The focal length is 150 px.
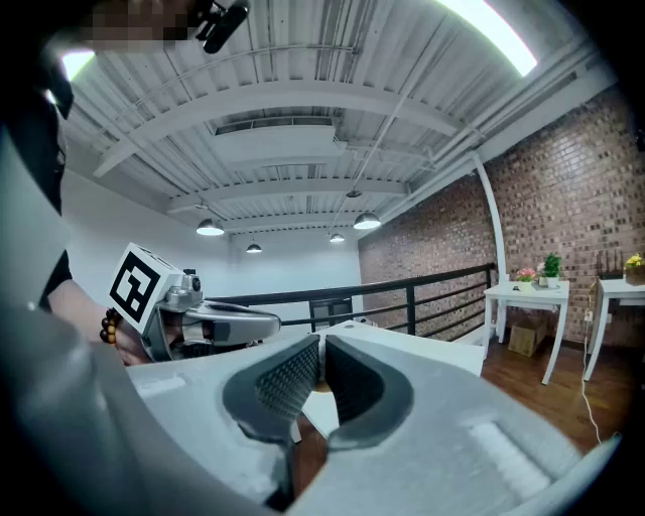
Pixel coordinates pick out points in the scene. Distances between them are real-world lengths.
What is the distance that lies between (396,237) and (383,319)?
259.5 cm

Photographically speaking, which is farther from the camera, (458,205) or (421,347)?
(458,205)

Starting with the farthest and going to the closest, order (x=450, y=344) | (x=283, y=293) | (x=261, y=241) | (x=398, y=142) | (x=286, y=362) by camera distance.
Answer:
(x=261, y=241) > (x=398, y=142) > (x=283, y=293) > (x=450, y=344) > (x=286, y=362)

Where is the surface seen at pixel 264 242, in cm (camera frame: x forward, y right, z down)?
(523.4, -210.1, -63.0)

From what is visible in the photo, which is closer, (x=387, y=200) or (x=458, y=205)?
(x=458, y=205)

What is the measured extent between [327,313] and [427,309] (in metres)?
3.333

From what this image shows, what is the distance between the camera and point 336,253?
5.553 m

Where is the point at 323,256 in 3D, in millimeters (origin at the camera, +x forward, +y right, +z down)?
(5474, -17, -126)

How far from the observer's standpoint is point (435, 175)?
7.187 ft

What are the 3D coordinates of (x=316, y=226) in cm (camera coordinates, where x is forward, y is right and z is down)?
(543.5, -23.5, -122.0)

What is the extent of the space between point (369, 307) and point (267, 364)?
19.424 ft

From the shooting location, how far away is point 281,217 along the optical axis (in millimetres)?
4348

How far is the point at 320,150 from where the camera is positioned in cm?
170.3

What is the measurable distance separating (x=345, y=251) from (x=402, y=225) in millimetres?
2507

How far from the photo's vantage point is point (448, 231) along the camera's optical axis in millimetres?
2200

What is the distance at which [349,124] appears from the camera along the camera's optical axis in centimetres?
160.5

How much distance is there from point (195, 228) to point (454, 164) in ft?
19.782

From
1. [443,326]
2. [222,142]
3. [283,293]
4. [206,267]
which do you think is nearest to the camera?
[283,293]

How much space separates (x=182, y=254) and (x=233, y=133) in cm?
355.5

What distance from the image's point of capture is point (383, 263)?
442.3 centimetres

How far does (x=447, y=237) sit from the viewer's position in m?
2.230

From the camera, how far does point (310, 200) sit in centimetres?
367.4
